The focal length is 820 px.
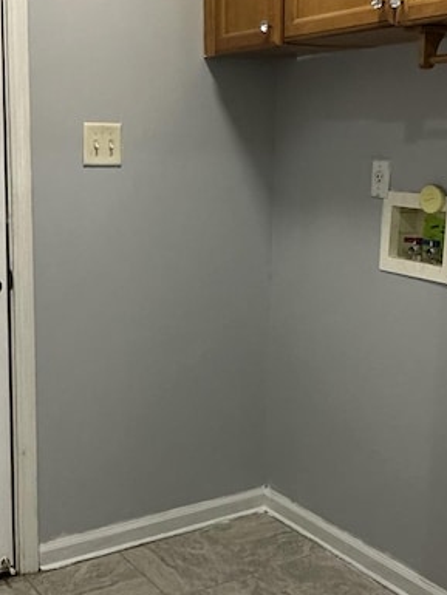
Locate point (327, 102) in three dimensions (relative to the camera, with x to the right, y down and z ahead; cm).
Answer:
(31, -60, 252)

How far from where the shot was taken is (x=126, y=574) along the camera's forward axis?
8.18 feet

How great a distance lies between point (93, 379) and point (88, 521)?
1.50 feet

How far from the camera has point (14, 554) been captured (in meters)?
2.44

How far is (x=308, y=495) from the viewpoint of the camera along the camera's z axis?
9.13 feet

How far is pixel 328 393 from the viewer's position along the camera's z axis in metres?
2.65

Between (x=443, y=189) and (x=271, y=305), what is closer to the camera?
(x=443, y=189)

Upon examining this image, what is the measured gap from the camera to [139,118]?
2.42 meters

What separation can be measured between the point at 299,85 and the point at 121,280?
0.84 meters

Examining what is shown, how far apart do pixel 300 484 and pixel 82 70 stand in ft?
5.00

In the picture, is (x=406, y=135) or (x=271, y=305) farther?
(x=271, y=305)

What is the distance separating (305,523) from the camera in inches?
110

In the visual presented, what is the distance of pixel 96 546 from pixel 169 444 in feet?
1.28

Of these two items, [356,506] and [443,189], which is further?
[356,506]

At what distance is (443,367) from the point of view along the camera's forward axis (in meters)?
2.27

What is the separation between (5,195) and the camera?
7.30 feet

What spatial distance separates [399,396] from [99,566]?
1044mm

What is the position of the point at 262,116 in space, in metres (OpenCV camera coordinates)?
(0.12, -0.59, 2.68)

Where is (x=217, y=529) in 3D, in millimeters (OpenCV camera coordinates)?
(-25, 778, 2794)

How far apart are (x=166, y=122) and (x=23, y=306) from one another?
2.33 ft

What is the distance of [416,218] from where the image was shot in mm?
2301
